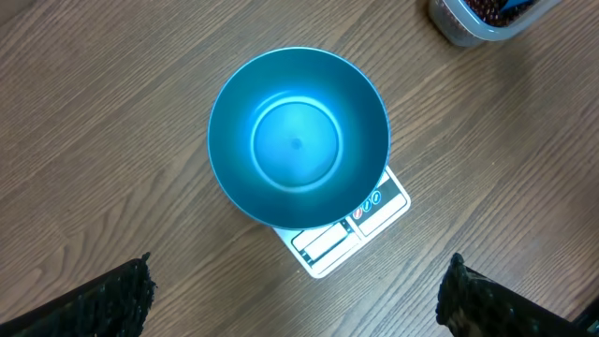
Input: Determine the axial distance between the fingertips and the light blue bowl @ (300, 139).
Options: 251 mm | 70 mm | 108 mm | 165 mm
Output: 251 mm
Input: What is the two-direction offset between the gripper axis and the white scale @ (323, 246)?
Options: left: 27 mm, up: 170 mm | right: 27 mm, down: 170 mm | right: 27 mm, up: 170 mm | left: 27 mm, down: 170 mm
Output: right: 27 mm, down: 170 mm
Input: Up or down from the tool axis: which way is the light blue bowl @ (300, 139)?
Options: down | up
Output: down
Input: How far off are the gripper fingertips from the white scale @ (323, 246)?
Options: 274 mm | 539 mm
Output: 274 mm
